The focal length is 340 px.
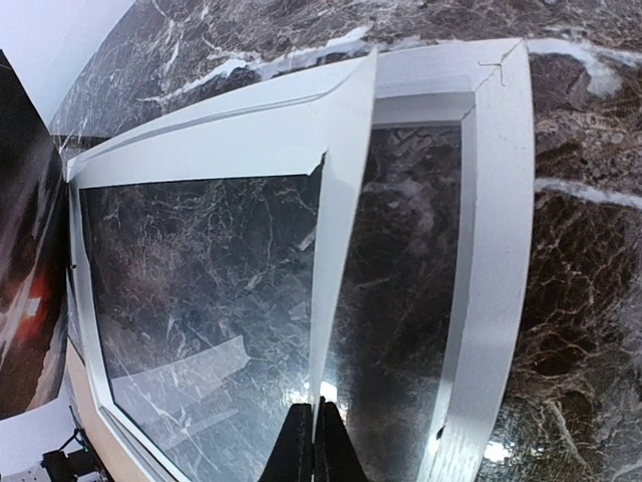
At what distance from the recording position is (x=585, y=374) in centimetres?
7.4

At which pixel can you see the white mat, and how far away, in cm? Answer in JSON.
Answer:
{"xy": [221, 146], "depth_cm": 16.2}

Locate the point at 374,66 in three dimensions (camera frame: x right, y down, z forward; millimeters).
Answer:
(22, -61, 108)

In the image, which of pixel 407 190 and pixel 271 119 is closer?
pixel 407 190

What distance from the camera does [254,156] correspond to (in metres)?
0.147

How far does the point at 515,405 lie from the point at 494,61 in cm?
10.6

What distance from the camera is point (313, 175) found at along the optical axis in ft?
0.425

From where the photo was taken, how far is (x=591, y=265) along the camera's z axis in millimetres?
74

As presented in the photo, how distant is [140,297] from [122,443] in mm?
231

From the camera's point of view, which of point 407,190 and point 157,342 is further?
point 157,342

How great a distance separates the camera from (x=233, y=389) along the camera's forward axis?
17.8 centimetres

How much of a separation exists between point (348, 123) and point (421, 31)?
0.136 feet

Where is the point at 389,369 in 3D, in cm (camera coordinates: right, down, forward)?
(2.8, 4.6, 11.7)

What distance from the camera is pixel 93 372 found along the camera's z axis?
36.3 cm

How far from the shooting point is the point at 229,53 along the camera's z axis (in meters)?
0.156

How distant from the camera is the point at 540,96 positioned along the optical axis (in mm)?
78

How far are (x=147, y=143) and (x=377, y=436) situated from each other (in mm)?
222

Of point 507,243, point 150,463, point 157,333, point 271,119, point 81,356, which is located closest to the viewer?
point 507,243
